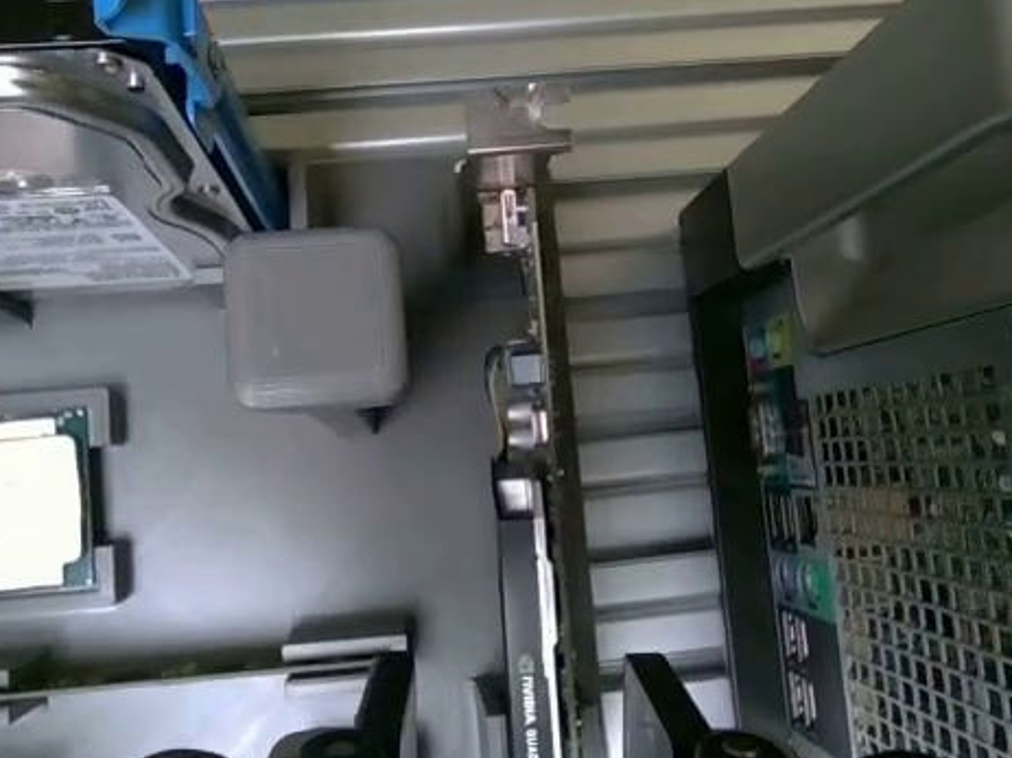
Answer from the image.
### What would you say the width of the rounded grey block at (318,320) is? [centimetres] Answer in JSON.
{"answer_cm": 2.8}

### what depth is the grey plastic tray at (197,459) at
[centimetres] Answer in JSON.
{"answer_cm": 27.0}

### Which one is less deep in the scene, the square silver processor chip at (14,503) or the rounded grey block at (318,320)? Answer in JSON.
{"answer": "rounded grey block"}

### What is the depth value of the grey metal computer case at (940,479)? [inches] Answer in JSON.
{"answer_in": 7.0}

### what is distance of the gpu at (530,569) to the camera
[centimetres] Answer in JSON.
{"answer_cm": 19.4}

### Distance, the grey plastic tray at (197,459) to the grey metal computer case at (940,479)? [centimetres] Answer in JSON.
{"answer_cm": 20.4}

